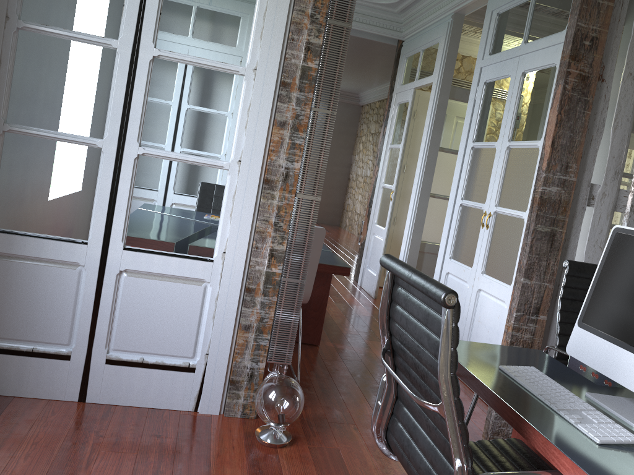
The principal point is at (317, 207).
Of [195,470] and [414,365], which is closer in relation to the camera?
[414,365]

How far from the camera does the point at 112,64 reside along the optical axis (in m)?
2.36

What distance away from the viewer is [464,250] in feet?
12.9

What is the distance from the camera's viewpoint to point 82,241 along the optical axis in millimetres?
2410

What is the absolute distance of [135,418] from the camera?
2.42m

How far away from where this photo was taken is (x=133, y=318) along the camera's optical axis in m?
2.49

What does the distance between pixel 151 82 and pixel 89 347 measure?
47.7 inches

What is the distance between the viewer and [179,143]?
245 cm

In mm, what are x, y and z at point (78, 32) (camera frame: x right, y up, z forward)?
(-1010, 741, 2325)

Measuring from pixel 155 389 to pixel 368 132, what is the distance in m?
9.49

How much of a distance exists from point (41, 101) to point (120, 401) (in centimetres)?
138

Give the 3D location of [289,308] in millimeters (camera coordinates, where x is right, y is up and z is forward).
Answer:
(-128, -473, 2555)

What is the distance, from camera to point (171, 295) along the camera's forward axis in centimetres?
251

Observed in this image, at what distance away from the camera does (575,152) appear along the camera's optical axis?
105 inches

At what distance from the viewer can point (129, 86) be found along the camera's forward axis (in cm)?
237

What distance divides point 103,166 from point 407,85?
155 inches

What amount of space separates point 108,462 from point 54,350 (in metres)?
0.62

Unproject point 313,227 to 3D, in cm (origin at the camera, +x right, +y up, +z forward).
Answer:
(-2, -9, 254)

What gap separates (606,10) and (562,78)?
0.38 m

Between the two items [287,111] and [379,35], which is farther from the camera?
[379,35]

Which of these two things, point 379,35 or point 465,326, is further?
point 379,35

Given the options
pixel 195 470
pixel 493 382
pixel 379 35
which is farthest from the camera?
pixel 379 35

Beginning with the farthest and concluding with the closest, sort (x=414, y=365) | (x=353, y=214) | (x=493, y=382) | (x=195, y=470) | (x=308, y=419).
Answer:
(x=353, y=214), (x=308, y=419), (x=195, y=470), (x=493, y=382), (x=414, y=365)
